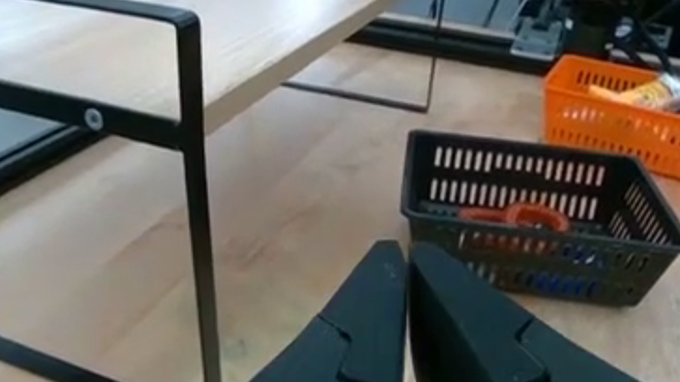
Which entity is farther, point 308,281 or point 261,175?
point 261,175

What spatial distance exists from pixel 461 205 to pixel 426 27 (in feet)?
1.420

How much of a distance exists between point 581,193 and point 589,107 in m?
0.119

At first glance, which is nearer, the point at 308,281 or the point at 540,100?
the point at 308,281

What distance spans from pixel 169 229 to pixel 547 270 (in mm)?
236

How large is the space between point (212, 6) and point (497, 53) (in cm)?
48.3

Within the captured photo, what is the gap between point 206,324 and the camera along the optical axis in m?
0.235

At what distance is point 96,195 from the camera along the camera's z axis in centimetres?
42.8

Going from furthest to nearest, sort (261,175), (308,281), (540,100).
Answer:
1. (540,100)
2. (261,175)
3. (308,281)

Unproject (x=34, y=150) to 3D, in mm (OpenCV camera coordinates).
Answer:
(-226, -30, 449)

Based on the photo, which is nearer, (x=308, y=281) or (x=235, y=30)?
(x=235, y=30)

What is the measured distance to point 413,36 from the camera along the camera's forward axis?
29.97 inches

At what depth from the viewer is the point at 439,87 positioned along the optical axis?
65.4 centimetres

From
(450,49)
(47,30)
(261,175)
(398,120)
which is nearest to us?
(47,30)

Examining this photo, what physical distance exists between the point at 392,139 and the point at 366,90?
0.378ft

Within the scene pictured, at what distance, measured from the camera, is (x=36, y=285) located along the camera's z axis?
0.345m

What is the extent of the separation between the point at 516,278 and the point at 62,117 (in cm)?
25.3

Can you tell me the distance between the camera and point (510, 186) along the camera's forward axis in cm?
42.0

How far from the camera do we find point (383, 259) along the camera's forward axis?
97 millimetres

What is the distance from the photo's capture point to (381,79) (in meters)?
0.668

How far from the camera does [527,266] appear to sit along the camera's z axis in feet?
1.117

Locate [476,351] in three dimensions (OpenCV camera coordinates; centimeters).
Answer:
(1.5, 1.8, 6.8)

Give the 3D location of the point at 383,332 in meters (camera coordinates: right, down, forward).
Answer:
(0.005, 0.016, 0.072)
